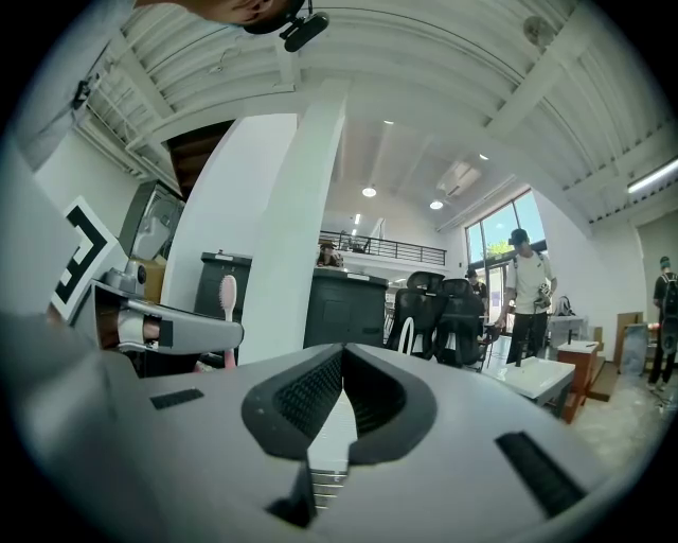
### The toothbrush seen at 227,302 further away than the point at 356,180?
nope

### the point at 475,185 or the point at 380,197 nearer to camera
The point at 475,185 is closer.

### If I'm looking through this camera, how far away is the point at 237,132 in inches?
The camera is 40.6 inches from the point at 237,132.

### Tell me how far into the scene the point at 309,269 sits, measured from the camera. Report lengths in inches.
I'd estimate 29.1 inches.

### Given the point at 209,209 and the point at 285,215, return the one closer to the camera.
The point at 285,215.

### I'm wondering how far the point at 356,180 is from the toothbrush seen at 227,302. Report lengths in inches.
approx 262.8 inches

